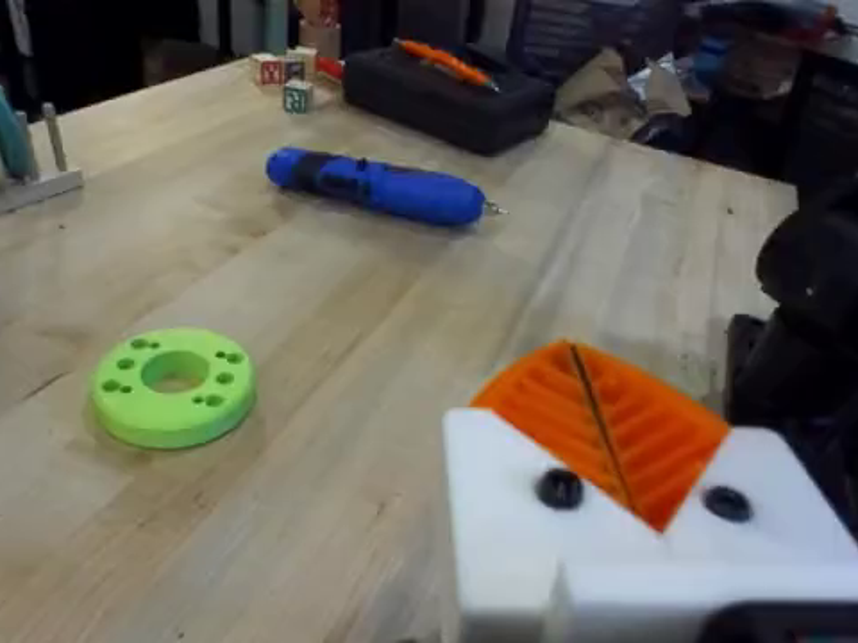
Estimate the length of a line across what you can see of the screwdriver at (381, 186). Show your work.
True size ≈ 4.5 cm
Opposite edges: (377, 213), (386, 163)
Apparent size = √((386 − 377)² + (213 − 163)²) = 51 px
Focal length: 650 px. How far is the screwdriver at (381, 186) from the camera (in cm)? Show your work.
Depth = focal length × true size ÷ apparent size = 650 × 4.5 ÷ 51 = 57.4 cm
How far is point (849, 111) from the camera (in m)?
1.60
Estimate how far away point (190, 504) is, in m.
0.33
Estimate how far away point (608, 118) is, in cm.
154.6
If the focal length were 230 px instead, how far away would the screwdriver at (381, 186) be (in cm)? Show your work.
Depth = focal length × true size ÷ apparent size = 230 × 4.5 ÷ 51 = 20.3 cm
